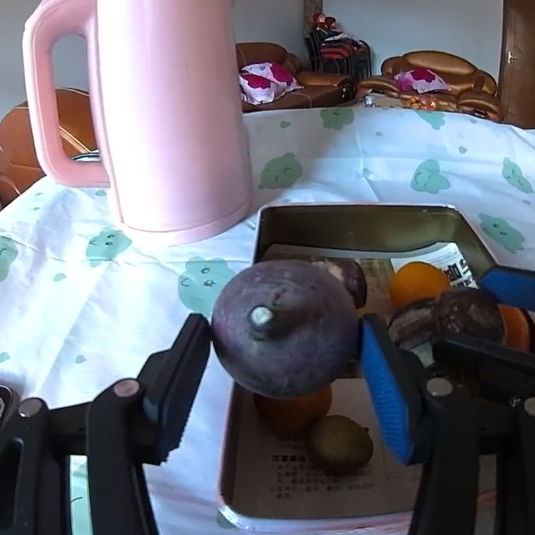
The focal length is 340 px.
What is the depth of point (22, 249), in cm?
25.1
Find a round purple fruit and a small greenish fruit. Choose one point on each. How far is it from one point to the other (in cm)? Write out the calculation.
Round purple fruit: at (286, 328), depth ≈ 9.7 cm
Small greenish fruit: at (339, 445), depth ≈ 11.7 cm
Offset in the image plane ≈ 6.1 cm
Depth offset = 11.7 - 9.7 = 2.0 cm
Total distance = √(offset in the image plane² + depth offset²) = √(6.1² + 2.0²) = 6.4 cm
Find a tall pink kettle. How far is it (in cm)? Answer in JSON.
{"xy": [168, 98], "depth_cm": 23.1}
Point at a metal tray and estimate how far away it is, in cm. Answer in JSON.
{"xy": [359, 210], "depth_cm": 24.4}
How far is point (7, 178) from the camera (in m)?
1.366
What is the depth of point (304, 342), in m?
0.098
